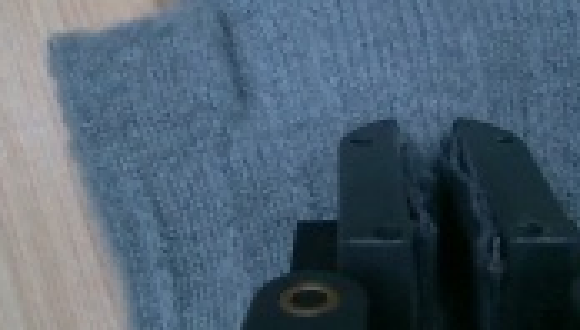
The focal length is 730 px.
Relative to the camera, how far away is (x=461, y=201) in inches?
3.39

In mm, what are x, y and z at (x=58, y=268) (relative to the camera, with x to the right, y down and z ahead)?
(-45, 20, 150)

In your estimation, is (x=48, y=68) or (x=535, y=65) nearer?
(x=535, y=65)

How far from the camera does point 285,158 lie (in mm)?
113

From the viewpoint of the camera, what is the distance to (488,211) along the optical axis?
0.078m

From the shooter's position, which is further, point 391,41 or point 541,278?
point 391,41

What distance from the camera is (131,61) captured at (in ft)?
0.398

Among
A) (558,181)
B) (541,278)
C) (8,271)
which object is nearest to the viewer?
(541,278)

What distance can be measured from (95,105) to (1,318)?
54 mm

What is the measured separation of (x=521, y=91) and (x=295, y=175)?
0.121 ft

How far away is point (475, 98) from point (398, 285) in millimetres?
45

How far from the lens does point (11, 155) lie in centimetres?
15.4

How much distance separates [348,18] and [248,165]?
29 mm

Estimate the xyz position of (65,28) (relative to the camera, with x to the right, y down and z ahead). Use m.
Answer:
(-0.046, -0.029, 0.156)

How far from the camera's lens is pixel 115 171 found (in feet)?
0.395

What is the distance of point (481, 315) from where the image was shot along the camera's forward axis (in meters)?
0.076

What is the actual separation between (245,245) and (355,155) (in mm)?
28

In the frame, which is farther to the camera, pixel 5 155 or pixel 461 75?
pixel 5 155

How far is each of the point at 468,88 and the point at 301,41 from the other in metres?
0.028

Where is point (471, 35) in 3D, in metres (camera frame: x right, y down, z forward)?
(0.029, -0.020, 0.111)

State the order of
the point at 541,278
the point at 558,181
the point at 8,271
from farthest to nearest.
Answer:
the point at 8,271 > the point at 558,181 > the point at 541,278

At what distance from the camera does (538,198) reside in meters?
0.077

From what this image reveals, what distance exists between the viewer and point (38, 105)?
0.508 ft
